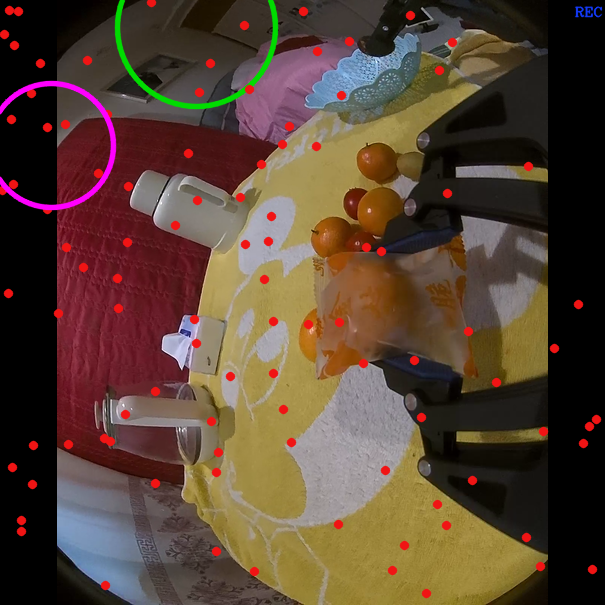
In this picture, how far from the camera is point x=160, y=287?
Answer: 78.3 centimeters
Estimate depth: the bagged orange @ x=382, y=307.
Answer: 9.4 centimeters
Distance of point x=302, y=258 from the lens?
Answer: 26.3 centimeters
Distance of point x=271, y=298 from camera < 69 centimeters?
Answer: yep
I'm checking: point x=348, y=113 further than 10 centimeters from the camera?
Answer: yep
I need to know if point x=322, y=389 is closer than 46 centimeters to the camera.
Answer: yep
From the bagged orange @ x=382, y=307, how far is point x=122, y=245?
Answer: 104.9 centimeters
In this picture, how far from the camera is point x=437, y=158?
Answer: 6.4 centimeters
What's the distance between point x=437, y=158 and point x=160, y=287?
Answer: 95.2 centimeters
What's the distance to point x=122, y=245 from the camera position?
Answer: 72.3 centimeters
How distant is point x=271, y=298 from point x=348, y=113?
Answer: 31.7 centimeters
